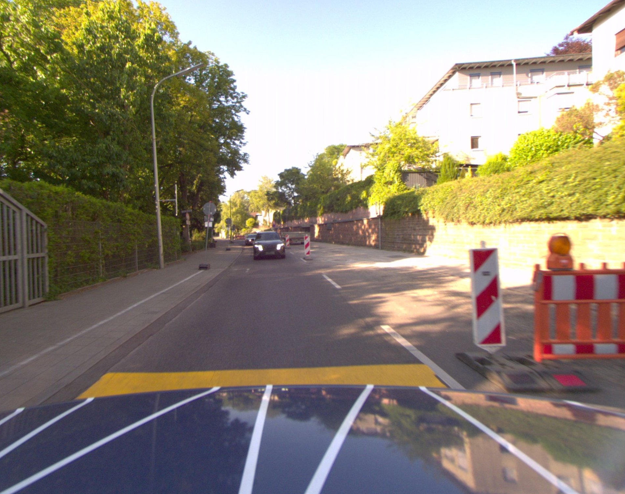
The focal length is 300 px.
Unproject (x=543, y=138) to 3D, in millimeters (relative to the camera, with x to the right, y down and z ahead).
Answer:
(14251, -6881, 20924)

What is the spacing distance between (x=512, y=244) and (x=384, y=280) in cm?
453

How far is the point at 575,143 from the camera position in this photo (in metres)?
20.7

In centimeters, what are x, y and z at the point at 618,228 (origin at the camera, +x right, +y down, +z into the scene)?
(687, -44, 792)

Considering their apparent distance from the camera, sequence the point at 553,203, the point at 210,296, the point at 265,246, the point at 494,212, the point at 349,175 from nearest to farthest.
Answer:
1. the point at 210,296
2. the point at 553,203
3. the point at 494,212
4. the point at 265,246
5. the point at 349,175

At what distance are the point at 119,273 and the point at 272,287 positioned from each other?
5.77m

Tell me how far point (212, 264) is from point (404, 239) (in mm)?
11146

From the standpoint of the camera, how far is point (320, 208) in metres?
39.6

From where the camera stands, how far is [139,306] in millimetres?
6343

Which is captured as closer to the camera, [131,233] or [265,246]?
[131,233]

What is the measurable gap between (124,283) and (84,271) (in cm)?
148

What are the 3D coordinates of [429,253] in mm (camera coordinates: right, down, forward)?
(5642, 279, 15961)

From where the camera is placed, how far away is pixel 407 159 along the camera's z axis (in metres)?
22.0

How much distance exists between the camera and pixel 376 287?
28.7 ft

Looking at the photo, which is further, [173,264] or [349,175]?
[349,175]

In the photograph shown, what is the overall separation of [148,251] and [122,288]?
4.19 m

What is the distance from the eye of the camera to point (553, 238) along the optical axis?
952 cm

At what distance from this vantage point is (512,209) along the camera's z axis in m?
10.4

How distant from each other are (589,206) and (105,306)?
11.6 m

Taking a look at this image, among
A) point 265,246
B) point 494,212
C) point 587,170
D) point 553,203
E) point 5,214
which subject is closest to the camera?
point 5,214

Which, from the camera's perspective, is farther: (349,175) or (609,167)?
(349,175)

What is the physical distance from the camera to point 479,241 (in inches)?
491

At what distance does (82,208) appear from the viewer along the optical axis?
740 centimetres
